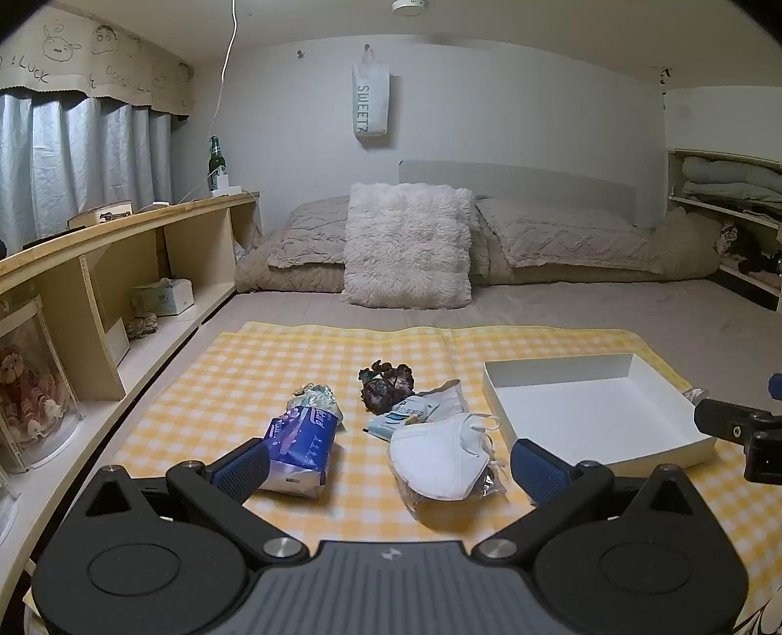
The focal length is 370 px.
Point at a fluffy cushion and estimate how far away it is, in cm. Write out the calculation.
Position in the image: (405, 234)
Edge pixels: (345, 244), (470, 247)
Span in the image = sqrt((470 - 345)^2 + (247 - 244)^2) = 125 px
True span: about 34.8 cm
Distance from the camera = focal length * true span / span in the image = 370 * 34.8 / 125 = 103.0 cm
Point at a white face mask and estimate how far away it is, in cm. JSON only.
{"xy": [441, 459], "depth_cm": 37.9}
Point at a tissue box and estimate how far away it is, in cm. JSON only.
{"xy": [166, 296], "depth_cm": 81.2}
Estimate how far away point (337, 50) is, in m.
1.024
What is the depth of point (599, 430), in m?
0.472
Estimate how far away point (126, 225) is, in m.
0.482
